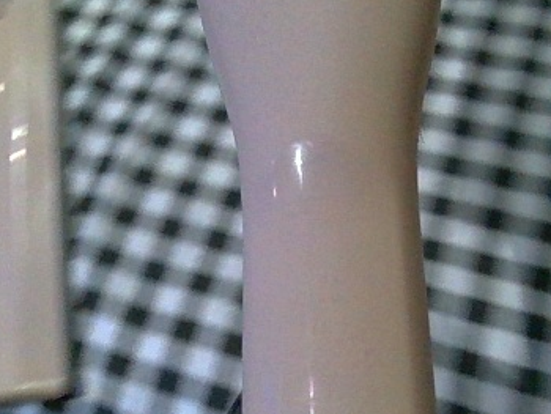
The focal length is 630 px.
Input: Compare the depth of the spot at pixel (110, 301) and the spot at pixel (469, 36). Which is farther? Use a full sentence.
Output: Of the spot at pixel (110, 301) and the spot at pixel (469, 36), the more remote from the camera is the spot at pixel (469, 36).
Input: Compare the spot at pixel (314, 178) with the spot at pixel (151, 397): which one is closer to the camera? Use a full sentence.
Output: Checking the spot at pixel (314, 178) against the spot at pixel (151, 397), the one with less depth is the spot at pixel (314, 178).
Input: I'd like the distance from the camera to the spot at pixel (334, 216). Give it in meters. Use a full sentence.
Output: The camera sees the spot at pixel (334, 216) at a depth of 0.07 m.
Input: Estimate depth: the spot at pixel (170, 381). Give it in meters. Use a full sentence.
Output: The camera is separated from the spot at pixel (170, 381) by 0.24 m.
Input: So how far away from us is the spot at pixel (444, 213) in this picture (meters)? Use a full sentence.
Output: Along the camera's viewing axis, the spot at pixel (444, 213) is 0.26 m out.
